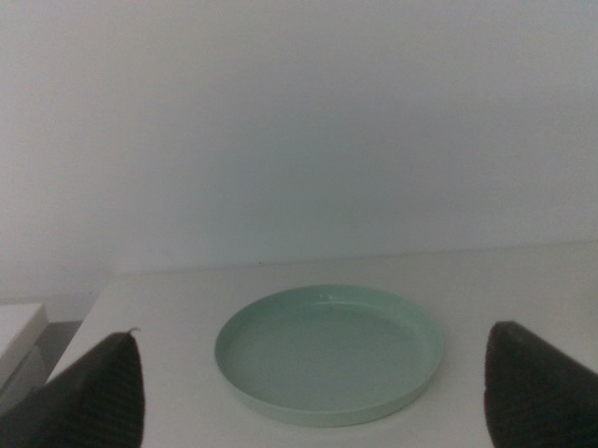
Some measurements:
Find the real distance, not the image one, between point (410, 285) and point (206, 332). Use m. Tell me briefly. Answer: As the crow flies, point (410, 285) to point (206, 332) is 0.213 m.
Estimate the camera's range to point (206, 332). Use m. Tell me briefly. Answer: The range from the camera to point (206, 332) is 0.519 m.
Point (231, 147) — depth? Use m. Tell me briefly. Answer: The camera depth at point (231, 147) is 0.600 m.
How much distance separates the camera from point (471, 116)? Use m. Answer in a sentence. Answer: From where the picture was taken, point (471, 116) is about 0.597 m away.
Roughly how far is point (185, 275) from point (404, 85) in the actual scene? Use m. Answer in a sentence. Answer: In the real scene, point (185, 275) and point (404, 85) are separated by 0.319 m, point to point.
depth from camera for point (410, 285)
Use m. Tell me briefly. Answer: From the lens, point (410, 285) is about 0.581 m away.
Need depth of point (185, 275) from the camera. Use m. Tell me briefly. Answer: The distance between the lens and point (185, 275) is 0.645 m.
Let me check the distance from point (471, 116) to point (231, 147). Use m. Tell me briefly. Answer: Going straight from point (471, 116) to point (231, 147) covers 0.257 m.
